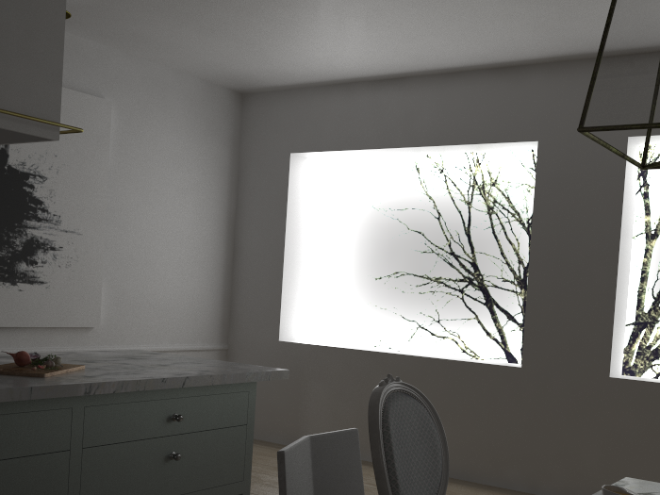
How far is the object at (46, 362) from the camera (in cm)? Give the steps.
Edge pixels: (30, 361), (61, 362)
Physical span ≈ 10.1 cm
Span in pixels = √((61 − 30)² + (362 − 361)²) = 31 px
Focal length ≈ 840 px
Distance = focal length × physical span / span in pixels = 840 × 10.1 / 31 = 273.7 cm
